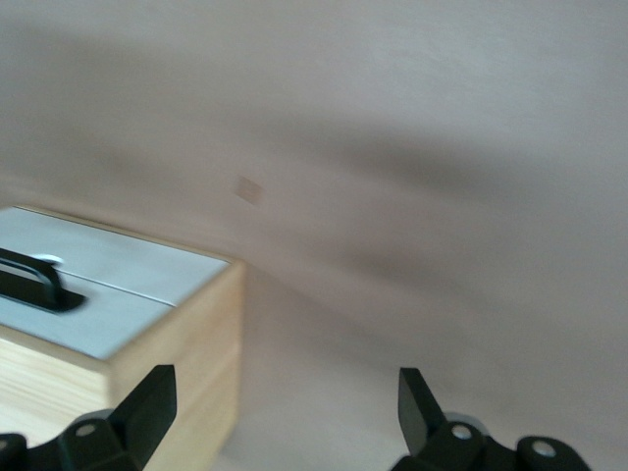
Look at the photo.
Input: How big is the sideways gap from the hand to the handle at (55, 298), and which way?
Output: Left: 0.207 m.
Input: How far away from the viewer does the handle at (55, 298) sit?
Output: 0.315 m.
